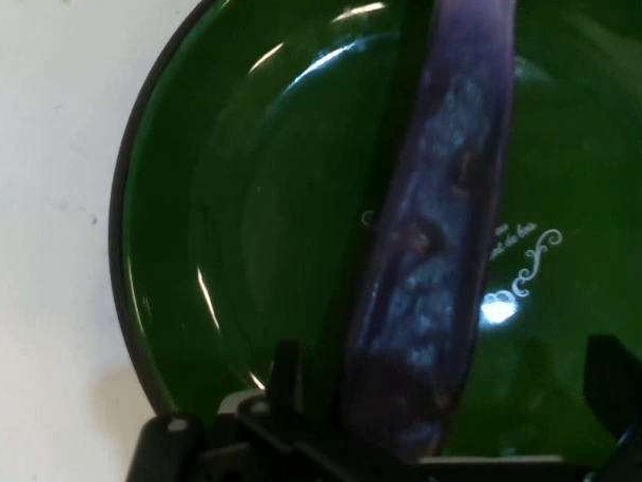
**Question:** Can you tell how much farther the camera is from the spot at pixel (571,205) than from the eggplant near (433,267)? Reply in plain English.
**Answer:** Relative to the camera, the spot at pixel (571,205) is deeper than the eggplant near (433,267) by 0.039m.

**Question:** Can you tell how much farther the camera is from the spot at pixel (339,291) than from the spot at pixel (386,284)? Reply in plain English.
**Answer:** Relative to the camera, the spot at pixel (339,291) is deeper than the spot at pixel (386,284) by 0.035m.

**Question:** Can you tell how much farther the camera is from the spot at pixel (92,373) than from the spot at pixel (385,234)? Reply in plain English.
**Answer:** Relative to the camera, the spot at pixel (92,373) is deeper than the spot at pixel (385,234) by 0.032m.

